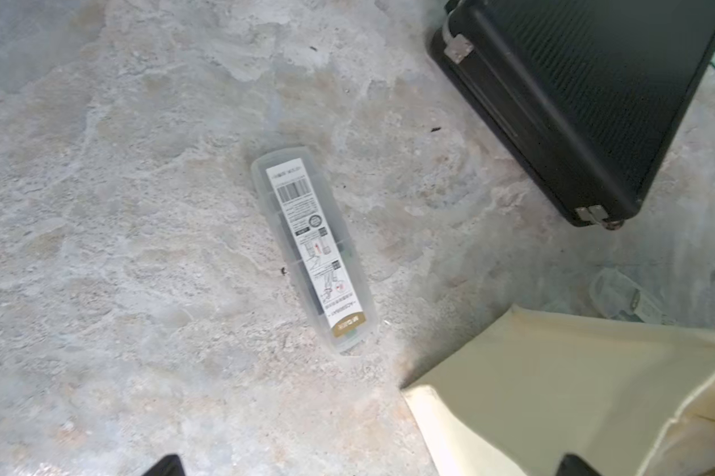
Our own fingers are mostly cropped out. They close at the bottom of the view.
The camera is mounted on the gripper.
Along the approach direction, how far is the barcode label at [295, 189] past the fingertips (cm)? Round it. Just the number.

18

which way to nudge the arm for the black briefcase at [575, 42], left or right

right

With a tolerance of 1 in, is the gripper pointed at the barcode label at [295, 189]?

No

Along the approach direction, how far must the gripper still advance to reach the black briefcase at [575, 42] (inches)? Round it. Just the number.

11

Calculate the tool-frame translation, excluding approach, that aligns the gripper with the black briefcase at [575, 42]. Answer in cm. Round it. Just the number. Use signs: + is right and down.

[16, -9]

